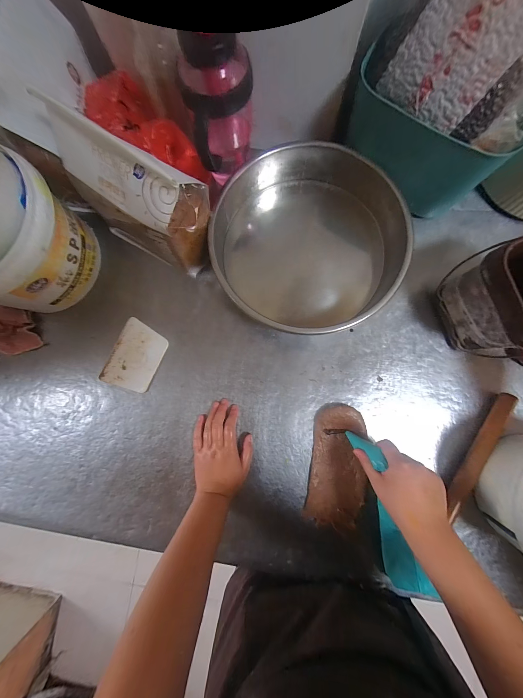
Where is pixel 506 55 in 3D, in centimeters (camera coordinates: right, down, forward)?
(27.2, -32.6, 27.2)

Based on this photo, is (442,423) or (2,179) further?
(442,423)

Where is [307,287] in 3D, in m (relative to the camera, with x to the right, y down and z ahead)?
(0.093, -0.124, 0.498)

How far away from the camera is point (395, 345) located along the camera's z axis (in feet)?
1.48

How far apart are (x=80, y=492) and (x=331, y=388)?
49.2 cm

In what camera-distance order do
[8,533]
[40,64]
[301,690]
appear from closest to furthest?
1. [301,690]
2. [40,64]
3. [8,533]

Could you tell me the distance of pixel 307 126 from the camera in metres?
0.44

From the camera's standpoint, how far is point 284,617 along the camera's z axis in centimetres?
36.9

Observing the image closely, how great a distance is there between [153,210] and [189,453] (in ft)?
1.29

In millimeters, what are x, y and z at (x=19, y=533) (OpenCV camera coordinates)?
(-1160, 882, 1172)

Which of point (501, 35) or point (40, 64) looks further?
point (40, 64)

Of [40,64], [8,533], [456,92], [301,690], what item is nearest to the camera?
[301,690]

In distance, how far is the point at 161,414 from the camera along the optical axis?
45.6cm

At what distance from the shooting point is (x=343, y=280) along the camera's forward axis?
19.32 inches

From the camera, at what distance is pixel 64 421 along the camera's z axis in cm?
46.0

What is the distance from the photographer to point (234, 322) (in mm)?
467

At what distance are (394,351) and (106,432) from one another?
1.816 feet

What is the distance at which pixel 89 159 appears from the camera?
0.33 metres

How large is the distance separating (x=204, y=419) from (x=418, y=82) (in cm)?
57.9

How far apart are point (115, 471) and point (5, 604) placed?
1334mm

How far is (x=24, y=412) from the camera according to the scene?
463mm

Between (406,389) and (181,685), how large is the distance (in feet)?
1.53

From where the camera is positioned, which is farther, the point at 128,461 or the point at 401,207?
the point at 128,461
